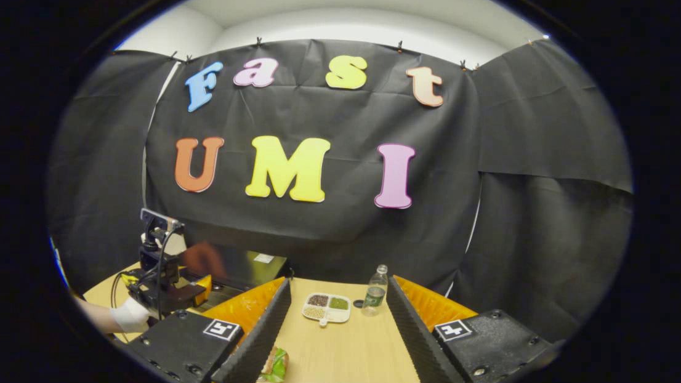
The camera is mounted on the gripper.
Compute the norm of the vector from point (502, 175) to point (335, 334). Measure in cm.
92.2 cm.
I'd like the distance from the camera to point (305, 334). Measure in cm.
41.4 cm.
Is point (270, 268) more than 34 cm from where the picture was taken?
Yes.
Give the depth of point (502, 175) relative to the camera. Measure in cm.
62.6 cm.
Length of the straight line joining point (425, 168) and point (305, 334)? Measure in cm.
82.2 cm.
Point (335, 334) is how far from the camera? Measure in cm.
42.9 cm.
